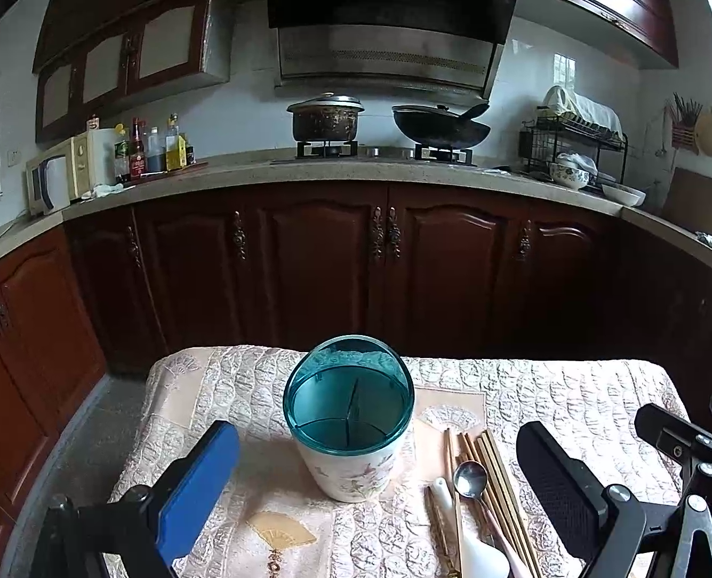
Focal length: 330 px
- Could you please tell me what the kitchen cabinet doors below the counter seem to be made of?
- Dark reddish-brown wood
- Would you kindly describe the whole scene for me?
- This is a kitchen with a curved-looking counter holding bottles, a pot and a wok on a stove, and a dish rack with bowls. In the foreground, a table with a pale cloth holds a teal-topped container and a group of chopsticks and spoons. Black gripper parts, one with a blue pad, reach in from both sides.
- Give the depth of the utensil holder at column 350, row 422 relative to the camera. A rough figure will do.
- Looking through the camera, the utensil holder at column 350, row 422 is about 0.29 metres away.
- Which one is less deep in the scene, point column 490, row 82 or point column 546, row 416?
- For point column 490, row 82 versus point column 546, row 416, closer to the camera is point column 546, row 416.
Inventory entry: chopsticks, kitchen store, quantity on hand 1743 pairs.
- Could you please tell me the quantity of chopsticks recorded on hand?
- The recorded quantity on hand is 1743 pairs.
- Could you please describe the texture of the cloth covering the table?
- Quilted, with a raised, puckered pattern
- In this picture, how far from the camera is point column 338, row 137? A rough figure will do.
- From the lens, point column 338, row 137 is about 0.98 metres away.
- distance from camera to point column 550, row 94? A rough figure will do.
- The distance between the lens and point column 550, row 94 is 1.05 metres.
